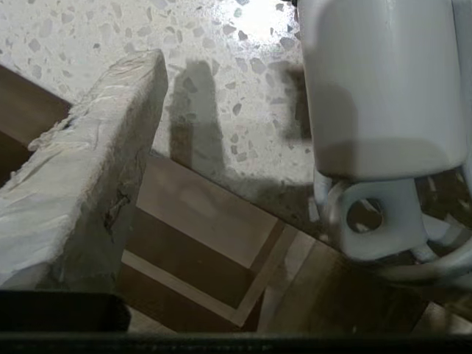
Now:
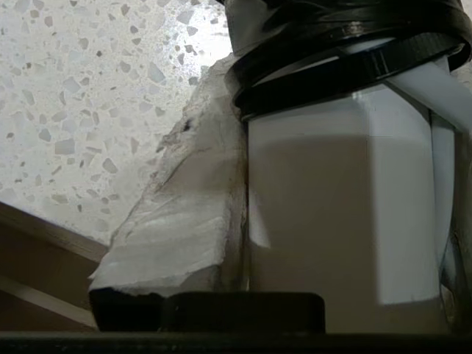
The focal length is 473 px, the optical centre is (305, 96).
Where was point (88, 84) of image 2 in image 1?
[175, 1]
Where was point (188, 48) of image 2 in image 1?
out of view
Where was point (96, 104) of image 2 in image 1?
[181, 22]
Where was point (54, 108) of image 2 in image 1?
[140, 23]
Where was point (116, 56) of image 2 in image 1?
out of view
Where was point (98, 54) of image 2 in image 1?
out of view
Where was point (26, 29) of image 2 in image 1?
out of view
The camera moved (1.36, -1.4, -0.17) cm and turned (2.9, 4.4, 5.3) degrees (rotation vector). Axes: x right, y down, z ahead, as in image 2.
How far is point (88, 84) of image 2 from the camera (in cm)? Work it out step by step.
Same point in image 1: (175, 1)
Lens distortion: small
Without the rotation = (175, 1) rotated by (-2.9, -4.4, -5.3) degrees = (129, 38)
Shift in y = 38 - 84 = -46 px
Pixels from centre = 38 - 96 = -58 px
Depth = (focal length * move down - pixels from centre * move ahead) / shift = (473 * (-1.4) - (-58) * (-0.17)) / (-46) = (-662.2 - 9.86) / (-46) = -672.06 / (-46) = 14.6 cm
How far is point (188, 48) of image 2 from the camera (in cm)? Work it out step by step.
Same point in image 1: out of view, so can't triangulate
Depth ~ 15.0 cm
